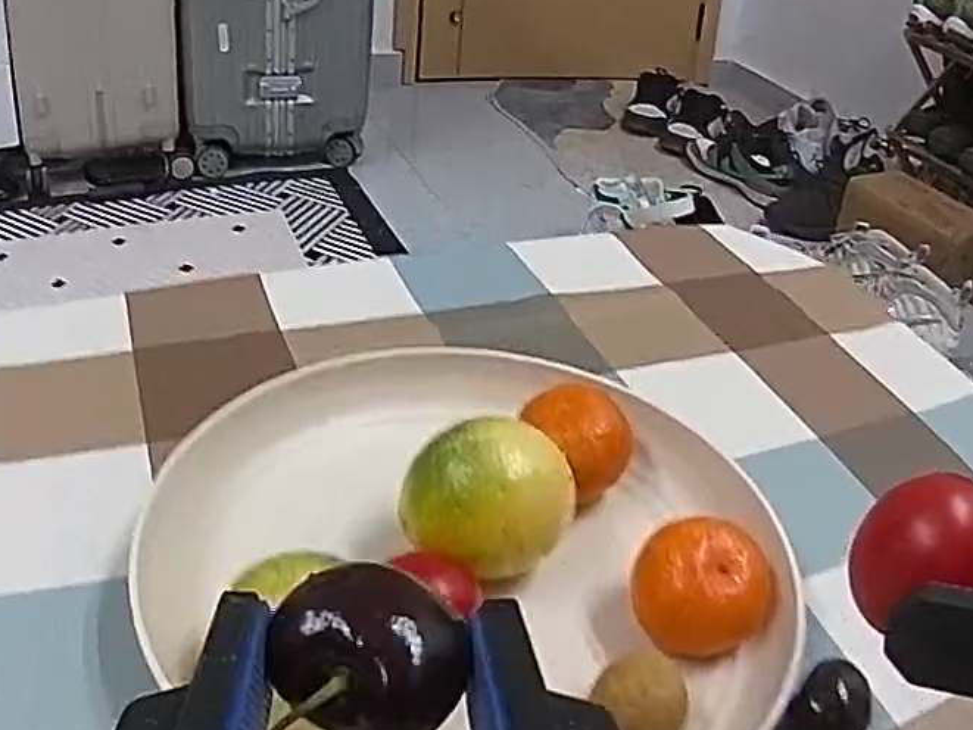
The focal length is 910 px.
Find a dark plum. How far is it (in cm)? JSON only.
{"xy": [825, 705], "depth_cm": 21.9}
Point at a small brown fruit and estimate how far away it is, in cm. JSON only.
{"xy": [641, 702], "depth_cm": 21.3}
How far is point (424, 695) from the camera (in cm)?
11.3
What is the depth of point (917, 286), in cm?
122.0
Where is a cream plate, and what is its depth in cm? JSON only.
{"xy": [248, 482], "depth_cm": 30.0}
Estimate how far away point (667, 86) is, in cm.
201.5
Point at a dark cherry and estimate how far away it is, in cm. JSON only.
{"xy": [373, 658], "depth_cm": 11.2}
